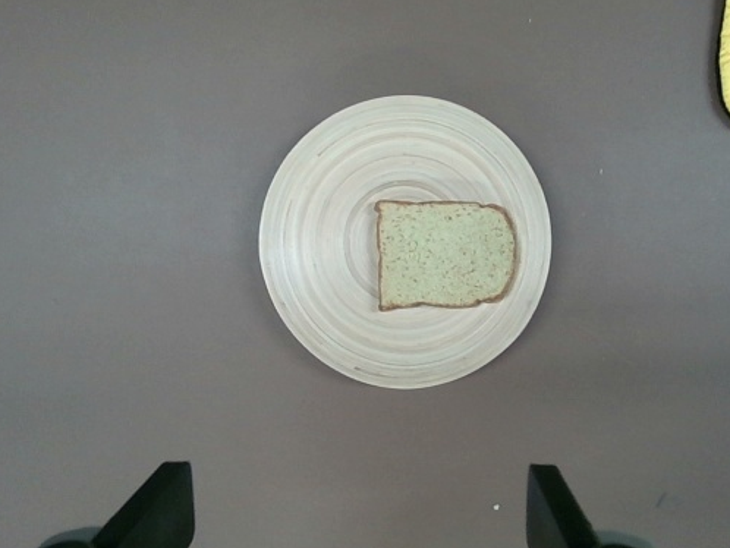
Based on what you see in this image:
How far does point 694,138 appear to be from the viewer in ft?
1.97

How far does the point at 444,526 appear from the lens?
2.102 ft

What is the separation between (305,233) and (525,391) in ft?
0.99

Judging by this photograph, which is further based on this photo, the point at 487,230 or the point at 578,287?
the point at 578,287

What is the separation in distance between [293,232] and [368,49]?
21.6 cm

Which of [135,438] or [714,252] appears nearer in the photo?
[714,252]

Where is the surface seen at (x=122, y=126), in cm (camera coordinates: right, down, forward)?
(-26.5, -16.1, 63.7)

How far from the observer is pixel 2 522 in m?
0.67

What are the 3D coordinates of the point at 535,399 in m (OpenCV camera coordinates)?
(0.193, 0.142, 0.629)

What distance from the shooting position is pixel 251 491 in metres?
0.65

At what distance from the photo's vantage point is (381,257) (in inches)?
23.77

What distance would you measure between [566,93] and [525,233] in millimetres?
167

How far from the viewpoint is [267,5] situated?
0.62 meters

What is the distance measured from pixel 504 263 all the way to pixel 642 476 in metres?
0.30

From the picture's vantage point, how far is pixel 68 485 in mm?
662

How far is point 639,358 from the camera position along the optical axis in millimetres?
618

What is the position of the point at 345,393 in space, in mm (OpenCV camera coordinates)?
(-22, 135, 643)

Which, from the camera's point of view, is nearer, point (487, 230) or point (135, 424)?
point (487, 230)

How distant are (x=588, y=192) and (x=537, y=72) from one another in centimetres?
14.2

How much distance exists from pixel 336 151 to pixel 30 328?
39.9 centimetres

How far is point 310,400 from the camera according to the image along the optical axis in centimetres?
64.4
